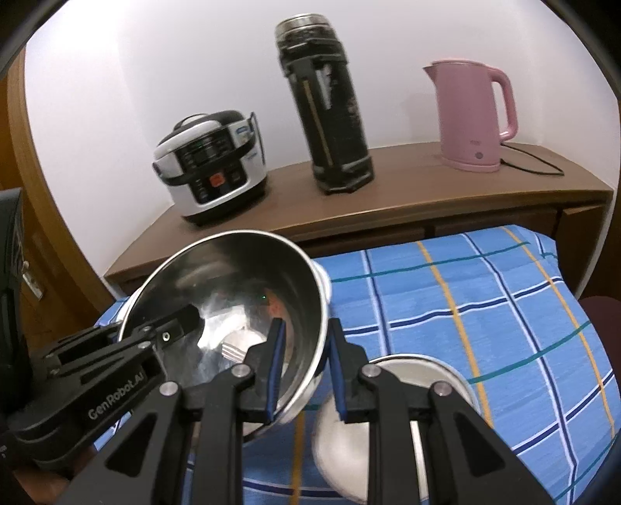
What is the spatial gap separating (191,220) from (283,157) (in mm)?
360

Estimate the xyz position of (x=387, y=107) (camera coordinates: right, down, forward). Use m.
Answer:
(0.241, -0.449, 0.538)

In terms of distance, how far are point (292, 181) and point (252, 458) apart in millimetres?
525

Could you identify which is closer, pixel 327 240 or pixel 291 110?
pixel 327 240

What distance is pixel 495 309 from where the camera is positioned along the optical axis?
0.19 metres

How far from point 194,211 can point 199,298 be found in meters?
0.31

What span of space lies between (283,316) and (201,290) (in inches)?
2.62

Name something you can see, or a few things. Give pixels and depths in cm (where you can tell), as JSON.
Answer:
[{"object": "dark red seat", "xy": [606, 326]}, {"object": "smaller steel bowl", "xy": [346, 450], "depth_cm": 12.0}, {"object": "cloth-covered table", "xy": [466, 295], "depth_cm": 21.6}]

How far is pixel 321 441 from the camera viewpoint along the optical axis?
120 mm

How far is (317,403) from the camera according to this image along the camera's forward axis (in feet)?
0.60

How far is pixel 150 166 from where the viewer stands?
649 mm

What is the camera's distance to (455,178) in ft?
1.14

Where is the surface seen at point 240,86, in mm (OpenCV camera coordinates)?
(-181, -515, 524)

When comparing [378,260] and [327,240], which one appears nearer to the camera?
[378,260]

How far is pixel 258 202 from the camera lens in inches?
18.46

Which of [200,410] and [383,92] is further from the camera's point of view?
[383,92]

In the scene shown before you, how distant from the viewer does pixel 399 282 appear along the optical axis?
0.864ft

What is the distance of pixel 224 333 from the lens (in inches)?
6.57
